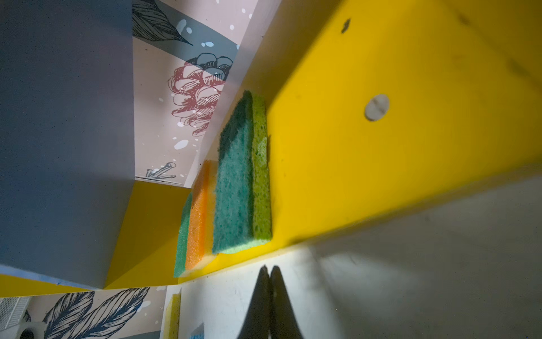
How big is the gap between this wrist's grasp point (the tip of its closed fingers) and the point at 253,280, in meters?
0.068

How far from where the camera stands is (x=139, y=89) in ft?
1.526

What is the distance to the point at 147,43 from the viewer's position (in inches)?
15.21

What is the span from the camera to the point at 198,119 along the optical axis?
54.5 centimetres

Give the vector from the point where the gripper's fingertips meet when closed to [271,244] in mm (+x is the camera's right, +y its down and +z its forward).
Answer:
(1, -5, 26)

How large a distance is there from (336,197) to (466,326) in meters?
0.048

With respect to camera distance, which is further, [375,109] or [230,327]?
[230,327]

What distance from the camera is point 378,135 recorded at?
70 millimetres

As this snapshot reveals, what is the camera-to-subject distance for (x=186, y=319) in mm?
321

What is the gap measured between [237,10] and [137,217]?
43.3 cm

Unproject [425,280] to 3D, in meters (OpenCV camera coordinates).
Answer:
(0.049, 0.034, 0.060)

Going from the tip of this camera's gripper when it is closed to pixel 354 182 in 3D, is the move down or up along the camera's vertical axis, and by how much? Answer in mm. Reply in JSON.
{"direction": "up", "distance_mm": 45}

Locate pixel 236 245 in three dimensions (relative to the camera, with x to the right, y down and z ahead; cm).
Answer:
(-2.2, 4.7, 12.3)

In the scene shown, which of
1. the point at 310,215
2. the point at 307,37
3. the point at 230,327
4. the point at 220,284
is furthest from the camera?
the point at 220,284

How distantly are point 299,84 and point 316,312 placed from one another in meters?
0.121

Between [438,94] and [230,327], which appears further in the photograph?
[230,327]

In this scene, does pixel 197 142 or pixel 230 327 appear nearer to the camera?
pixel 230 327

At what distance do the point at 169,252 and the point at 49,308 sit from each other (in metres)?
0.462

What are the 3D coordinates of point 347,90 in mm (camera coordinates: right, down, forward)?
(35, -33, 87)

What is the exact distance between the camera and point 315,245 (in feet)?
0.335

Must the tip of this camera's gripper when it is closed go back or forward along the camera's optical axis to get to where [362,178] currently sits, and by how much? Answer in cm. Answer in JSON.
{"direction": "back", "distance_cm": 2.1}

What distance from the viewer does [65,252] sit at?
164 millimetres

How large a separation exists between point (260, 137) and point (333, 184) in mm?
76

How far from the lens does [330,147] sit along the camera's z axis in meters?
0.090

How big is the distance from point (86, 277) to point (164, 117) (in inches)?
16.04

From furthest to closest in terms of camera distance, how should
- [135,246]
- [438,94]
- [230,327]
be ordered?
[135,246], [230,327], [438,94]

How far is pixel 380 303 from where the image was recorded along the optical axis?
0.070 meters
